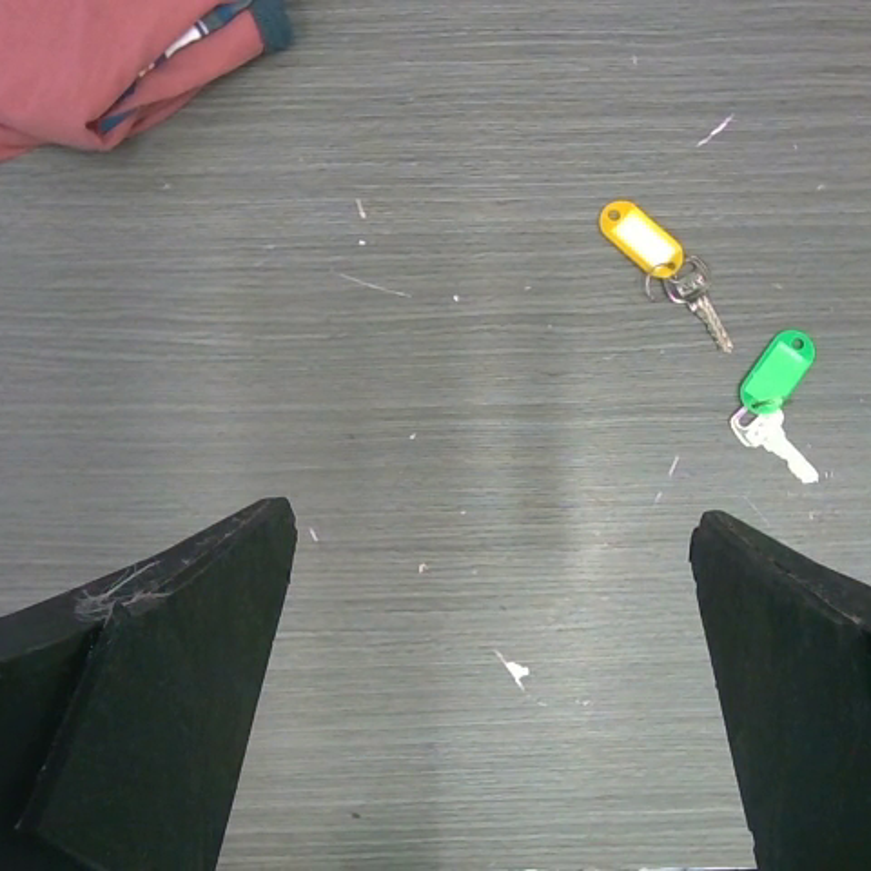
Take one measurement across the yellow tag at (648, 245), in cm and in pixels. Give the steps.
Actual size: about 4.7 cm
Opposite edges: (607, 207), (675, 270)
Apparent size = sqrt((675 - 607)^2 + (270 - 207)^2) = 93 px
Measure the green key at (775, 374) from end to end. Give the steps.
Actual size: about 4.9 cm
Opposite edges: (750, 411), (804, 334)
Apparent size = sqrt((804 - 750)^2 + (411 - 334)^2) = 94 px
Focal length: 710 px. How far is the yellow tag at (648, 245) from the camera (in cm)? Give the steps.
Depth = focal length * actual size / apparent size = 710 * 4.7 / 93 = 35.9 cm
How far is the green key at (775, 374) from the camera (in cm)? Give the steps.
Depth = focal length * actual size / apparent size = 710 * 4.9 / 94 = 37.0 cm
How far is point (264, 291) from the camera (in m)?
0.357
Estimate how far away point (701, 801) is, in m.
0.347
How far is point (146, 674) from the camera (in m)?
0.089
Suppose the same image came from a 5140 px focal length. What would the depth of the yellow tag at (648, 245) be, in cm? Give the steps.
Depth = focal length * actual size / apparent size = 5140 * 4.7 / 93 = 259.8 cm
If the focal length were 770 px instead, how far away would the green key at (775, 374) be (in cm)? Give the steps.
Depth = focal length * actual size / apparent size = 770 * 4.9 / 94 = 40.1 cm
